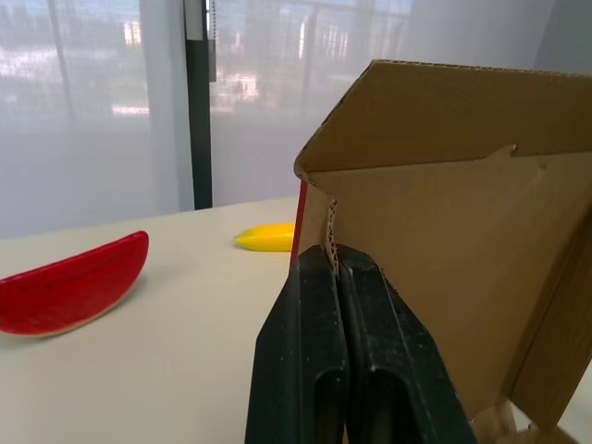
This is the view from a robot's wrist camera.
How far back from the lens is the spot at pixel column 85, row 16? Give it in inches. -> Approximately 21.5 inches
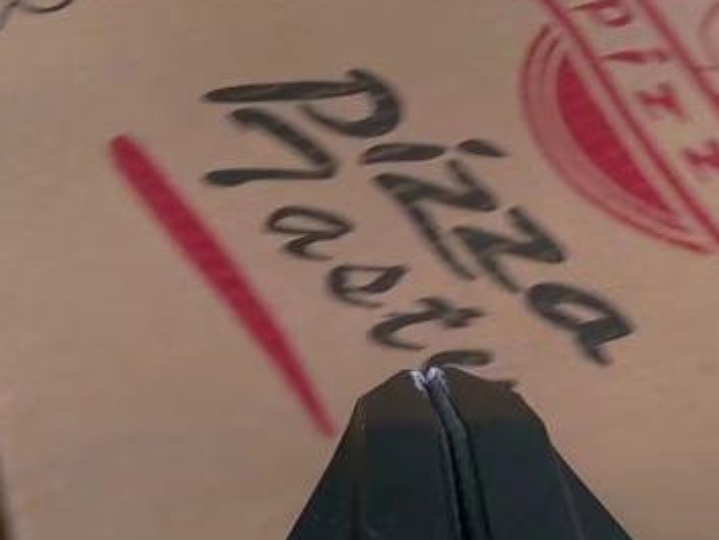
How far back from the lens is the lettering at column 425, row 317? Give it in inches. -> Approximately 4.5 inches
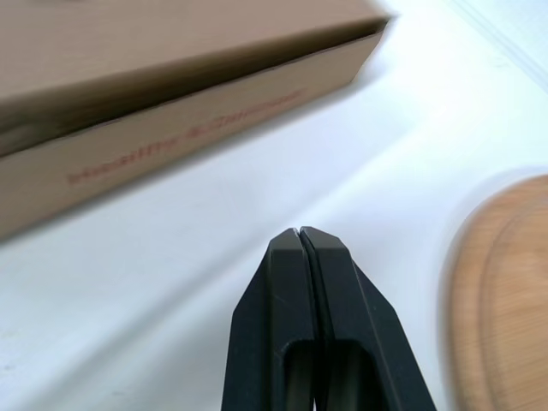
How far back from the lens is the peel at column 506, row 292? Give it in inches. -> Approximately 5.3 inches
